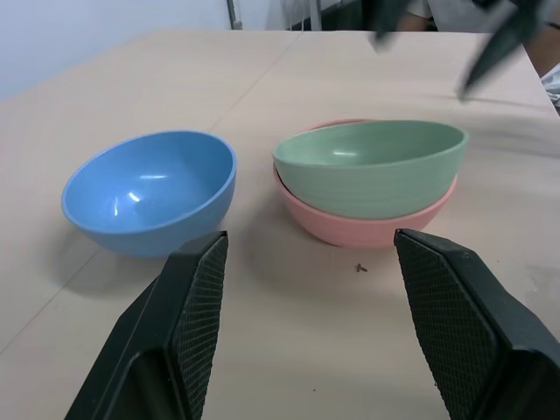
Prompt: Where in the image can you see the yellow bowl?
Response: no yellow bowl in this image

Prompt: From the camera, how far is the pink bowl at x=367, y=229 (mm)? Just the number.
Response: 228

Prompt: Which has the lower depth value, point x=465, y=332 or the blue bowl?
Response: point x=465, y=332

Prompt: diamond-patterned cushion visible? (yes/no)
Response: no

